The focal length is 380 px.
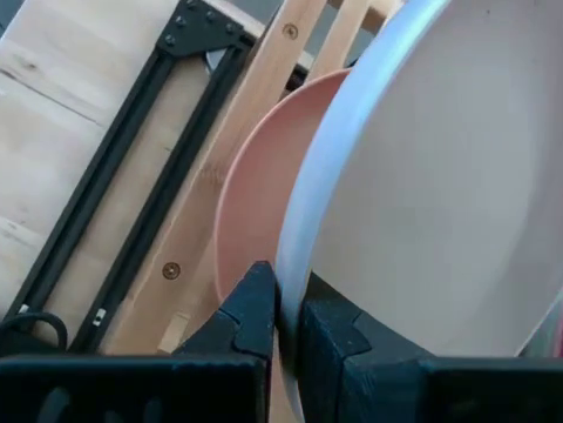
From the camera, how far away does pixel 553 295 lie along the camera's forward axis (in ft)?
0.64

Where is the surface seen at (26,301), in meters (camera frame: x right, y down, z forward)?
(-0.209, 0.074, 0.292)

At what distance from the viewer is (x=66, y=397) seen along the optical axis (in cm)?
3.4

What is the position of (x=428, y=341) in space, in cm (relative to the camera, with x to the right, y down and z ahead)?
(6.1, 5.4, 16.2)

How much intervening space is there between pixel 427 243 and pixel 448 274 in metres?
0.02

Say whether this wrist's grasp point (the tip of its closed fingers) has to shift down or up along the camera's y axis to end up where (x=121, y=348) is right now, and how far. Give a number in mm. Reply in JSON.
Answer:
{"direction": "down", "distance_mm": 45}

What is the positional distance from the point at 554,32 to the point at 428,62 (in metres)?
0.06

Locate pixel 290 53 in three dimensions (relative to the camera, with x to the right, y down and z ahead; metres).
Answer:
(0.004, -0.087, 0.211)

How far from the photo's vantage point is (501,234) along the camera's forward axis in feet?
0.58

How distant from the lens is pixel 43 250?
0.30 m

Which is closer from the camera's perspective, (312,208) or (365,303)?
(312,208)

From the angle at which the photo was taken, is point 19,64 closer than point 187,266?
No

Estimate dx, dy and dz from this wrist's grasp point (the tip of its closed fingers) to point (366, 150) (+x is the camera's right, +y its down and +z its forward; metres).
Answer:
(0.024, -0.038, 0.003)

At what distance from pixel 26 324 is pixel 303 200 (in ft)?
1.00

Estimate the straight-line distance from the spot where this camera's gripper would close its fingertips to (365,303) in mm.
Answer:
38

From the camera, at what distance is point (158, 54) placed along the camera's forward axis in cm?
33.8

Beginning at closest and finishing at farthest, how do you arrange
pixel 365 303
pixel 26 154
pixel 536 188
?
1. pixel 365 303
2. pixel 536 188
3. pixel 26 154

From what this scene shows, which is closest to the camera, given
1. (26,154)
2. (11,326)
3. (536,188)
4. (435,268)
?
(435,268)

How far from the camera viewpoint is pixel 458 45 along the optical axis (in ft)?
0.39

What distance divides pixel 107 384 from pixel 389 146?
10.4 centimetres

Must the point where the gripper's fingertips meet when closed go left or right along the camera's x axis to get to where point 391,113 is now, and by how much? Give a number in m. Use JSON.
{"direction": "right", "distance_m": 0.031}

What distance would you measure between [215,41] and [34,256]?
9.76 inches

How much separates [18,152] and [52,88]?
63mm

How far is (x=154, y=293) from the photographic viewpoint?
0.18 m

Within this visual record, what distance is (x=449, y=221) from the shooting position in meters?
0.15

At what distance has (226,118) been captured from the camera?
0.20 metres
